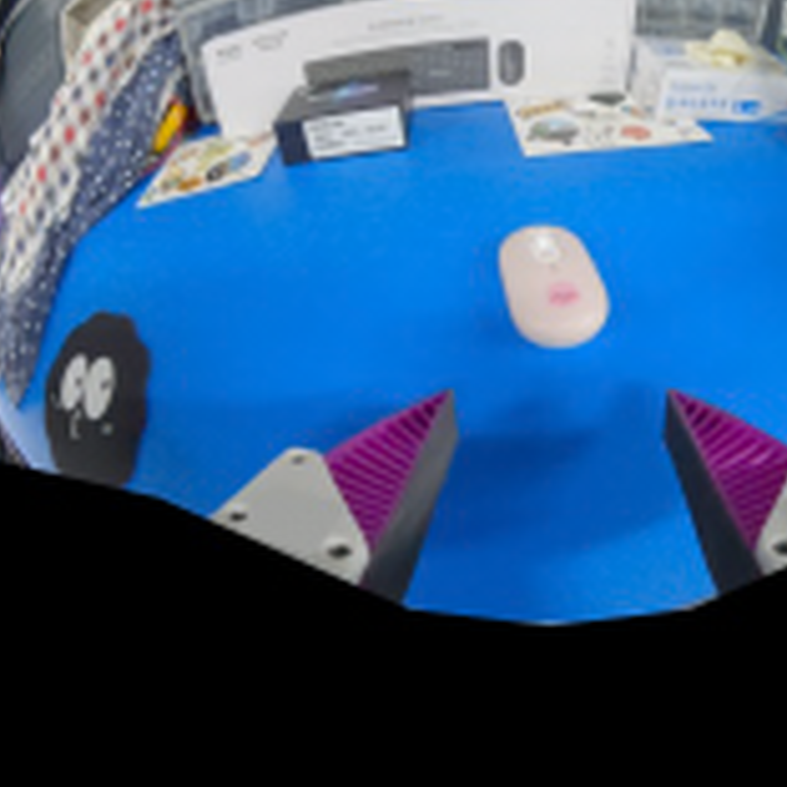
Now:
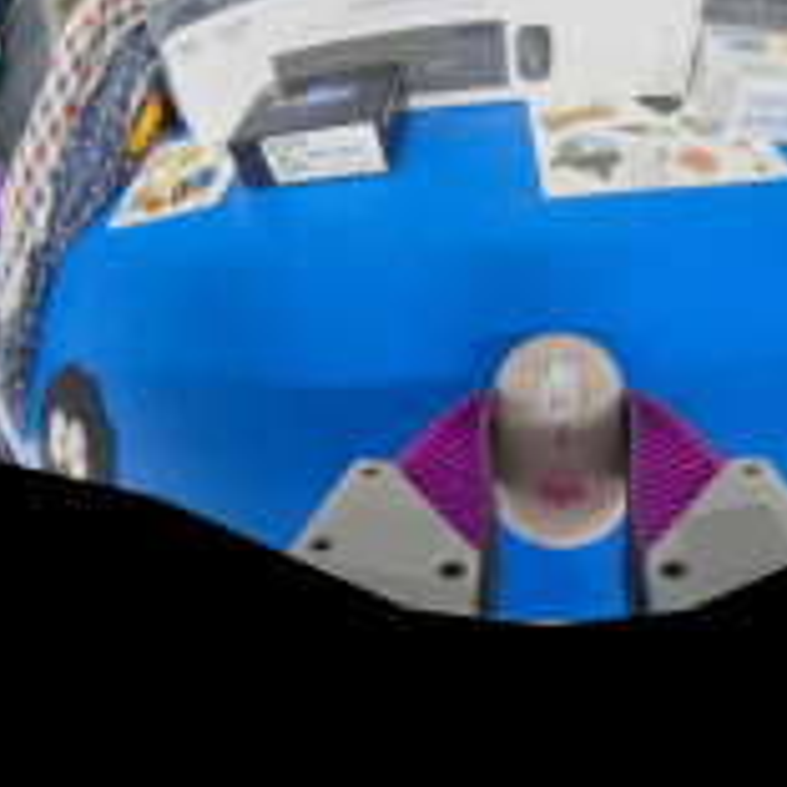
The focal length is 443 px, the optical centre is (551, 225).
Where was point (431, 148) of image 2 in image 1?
[434, 133]
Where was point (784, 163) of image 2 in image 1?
[704, 133]
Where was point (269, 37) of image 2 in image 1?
[302, 47]
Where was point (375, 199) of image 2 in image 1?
[395, 168]
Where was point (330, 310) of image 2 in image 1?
[373, 230]
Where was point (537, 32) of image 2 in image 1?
[513, 47]
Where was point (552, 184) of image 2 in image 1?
[529, 149]
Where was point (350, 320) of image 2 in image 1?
[390, 234]
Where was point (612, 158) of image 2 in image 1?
[572, 133]
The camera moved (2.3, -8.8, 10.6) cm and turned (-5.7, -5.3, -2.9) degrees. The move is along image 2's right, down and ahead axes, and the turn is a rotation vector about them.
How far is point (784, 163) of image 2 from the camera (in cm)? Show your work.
In image 1: (704, 133)
Lens distortion: too large to triangulate
Depth ≈ 34.1 cm
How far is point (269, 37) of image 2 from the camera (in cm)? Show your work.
In image 1: (302, 47)
Lens distortion: too large to triangulate
Depth ≈ 31.5 cm
